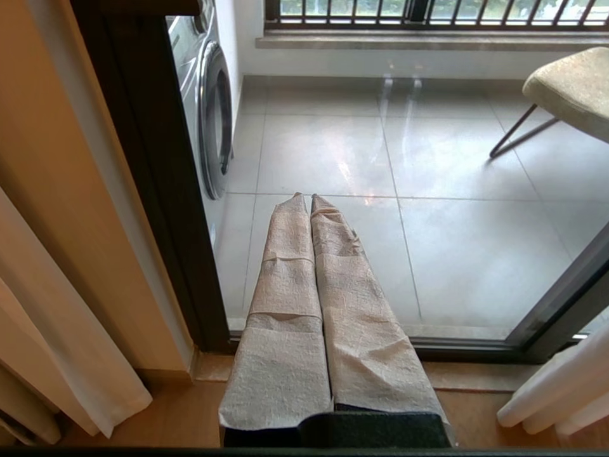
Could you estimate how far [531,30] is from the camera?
1923mm

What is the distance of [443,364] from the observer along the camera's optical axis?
4.090ft

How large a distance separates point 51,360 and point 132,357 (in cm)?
30.0

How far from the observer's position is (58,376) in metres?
0.794

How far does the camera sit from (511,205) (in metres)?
1.645

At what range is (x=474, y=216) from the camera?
160.8 cm

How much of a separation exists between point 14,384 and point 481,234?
4.878 feet

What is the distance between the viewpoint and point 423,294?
1359mm

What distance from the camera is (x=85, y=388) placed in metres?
0.889

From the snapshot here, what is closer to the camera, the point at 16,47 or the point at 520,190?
the point at 16,47

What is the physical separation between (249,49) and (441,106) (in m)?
0.943

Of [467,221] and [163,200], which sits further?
[467,221]

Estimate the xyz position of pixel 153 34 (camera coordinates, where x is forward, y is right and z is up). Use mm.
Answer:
(537, -196, 253)

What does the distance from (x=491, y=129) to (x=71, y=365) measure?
1865mm

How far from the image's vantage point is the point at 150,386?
1146mm

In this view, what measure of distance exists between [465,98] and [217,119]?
1.348m

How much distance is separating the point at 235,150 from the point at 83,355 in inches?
44.28

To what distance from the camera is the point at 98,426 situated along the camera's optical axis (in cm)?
98.3

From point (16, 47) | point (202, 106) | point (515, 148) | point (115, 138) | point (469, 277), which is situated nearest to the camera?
point (16, 47)

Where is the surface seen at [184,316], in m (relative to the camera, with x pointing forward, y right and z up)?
(1.052, -0.308, -0.231)

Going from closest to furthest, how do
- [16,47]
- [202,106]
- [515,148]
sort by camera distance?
[16,47], [202,106], [515,148]

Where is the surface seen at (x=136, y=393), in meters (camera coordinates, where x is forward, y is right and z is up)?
(1.047, -0.437, -0.435)

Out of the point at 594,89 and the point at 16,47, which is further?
the point at 594,89
